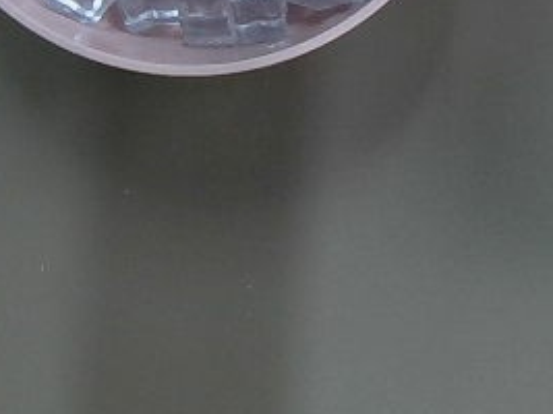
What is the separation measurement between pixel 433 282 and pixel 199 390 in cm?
11.1

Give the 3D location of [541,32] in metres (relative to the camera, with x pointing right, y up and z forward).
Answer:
(0.115, 0.076, 0.402)

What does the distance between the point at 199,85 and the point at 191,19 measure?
57 mm

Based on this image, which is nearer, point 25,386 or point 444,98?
point 444,98

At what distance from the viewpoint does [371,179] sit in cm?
41.4

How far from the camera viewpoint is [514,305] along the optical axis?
409 millimetres

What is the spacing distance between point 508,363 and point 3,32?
0.264 m

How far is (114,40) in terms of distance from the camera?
1.163 ft

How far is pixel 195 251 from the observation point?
42.5 centimetres

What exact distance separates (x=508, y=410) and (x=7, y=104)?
0.255 meters

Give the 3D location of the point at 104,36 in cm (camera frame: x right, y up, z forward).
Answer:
(-6.3, 6.3, 35.4)

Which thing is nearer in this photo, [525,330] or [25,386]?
[525,330]

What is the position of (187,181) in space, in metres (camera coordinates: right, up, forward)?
(-0.038, 0.012, 0.424)

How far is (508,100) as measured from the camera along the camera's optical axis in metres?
0.405

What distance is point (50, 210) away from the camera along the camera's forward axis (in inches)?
17.00

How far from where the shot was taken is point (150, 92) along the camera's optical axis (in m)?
0.424

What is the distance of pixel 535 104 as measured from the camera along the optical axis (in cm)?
40.4

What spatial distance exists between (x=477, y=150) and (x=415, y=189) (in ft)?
0.105

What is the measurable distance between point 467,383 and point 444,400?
0.040 feet

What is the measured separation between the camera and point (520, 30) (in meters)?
0.403
